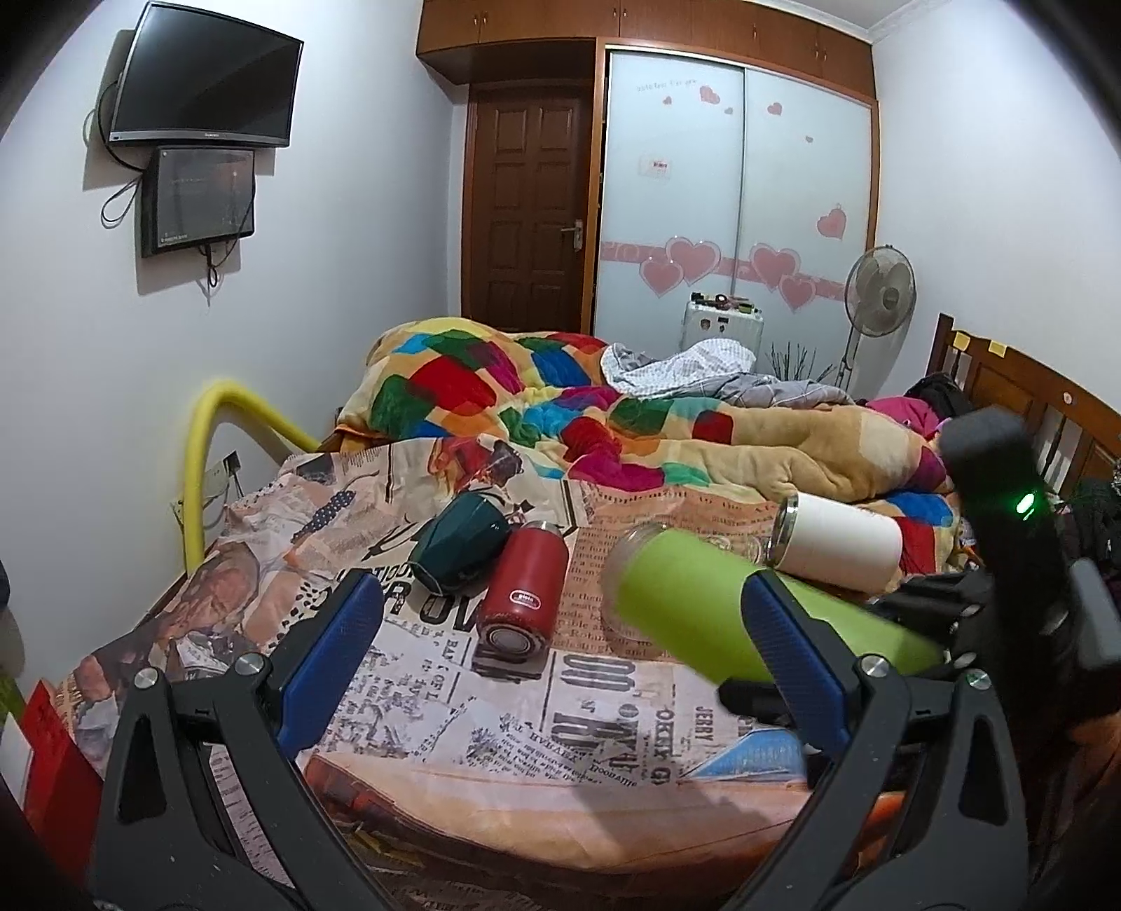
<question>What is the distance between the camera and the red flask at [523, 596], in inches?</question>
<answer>12 inches</answer>
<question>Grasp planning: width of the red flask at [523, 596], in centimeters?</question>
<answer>6 centimeters</answer>
